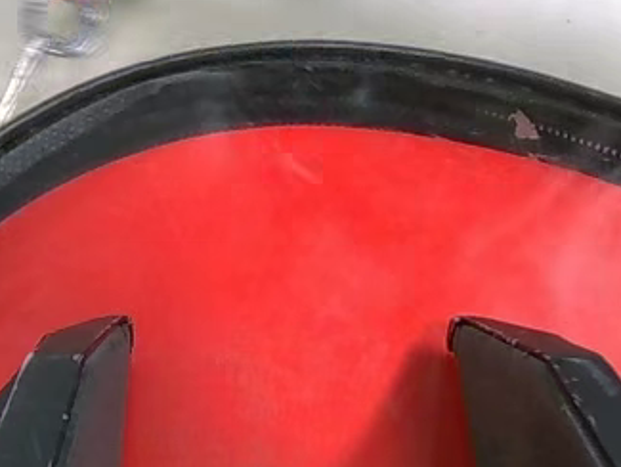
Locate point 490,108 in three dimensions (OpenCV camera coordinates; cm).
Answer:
(3.3, -2.3, 14.7)

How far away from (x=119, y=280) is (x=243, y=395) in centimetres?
2.9

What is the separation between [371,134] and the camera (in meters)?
0.143

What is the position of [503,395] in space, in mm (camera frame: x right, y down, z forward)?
(23, 19, 91)

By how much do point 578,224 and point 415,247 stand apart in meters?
0.028

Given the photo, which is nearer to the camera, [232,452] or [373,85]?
[232,452]

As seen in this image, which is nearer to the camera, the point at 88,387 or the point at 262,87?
the point at 88,387

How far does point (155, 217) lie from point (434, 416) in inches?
2.22

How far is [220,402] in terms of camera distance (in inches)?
4.15

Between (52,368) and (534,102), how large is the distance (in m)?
0.107

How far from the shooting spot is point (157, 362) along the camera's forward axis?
0.109 m

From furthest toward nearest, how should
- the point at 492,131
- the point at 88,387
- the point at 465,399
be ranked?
the point at 492,131 > the point at 465,399 > the point at 88,387

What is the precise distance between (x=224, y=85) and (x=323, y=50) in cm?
2.1

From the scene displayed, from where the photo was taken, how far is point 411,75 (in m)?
0.148

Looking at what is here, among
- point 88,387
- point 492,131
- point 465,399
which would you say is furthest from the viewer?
point 492,131

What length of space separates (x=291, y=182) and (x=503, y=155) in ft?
0.128

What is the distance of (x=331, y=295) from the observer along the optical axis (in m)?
0.120

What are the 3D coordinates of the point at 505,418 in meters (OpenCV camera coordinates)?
(0.023, 0.022, 0.090)

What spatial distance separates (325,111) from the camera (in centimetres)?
14.6

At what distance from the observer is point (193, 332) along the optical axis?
113 millimetres

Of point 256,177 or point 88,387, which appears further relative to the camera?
point 256,177

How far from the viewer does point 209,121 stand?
143 mm

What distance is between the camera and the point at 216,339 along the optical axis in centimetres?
11.2
